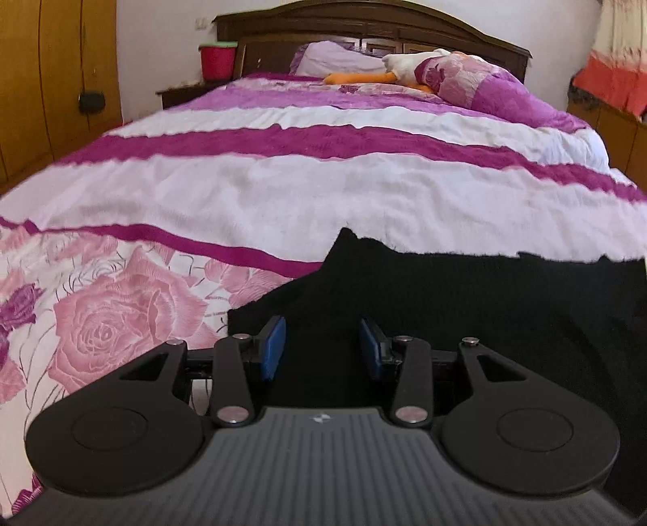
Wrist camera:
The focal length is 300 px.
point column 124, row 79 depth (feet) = 5.6
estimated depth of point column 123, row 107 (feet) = 6.1
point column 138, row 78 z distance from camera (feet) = 5.6
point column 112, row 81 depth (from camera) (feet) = 5.3
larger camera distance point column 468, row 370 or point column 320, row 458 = point column 468, row 370
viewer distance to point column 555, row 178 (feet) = 1.2
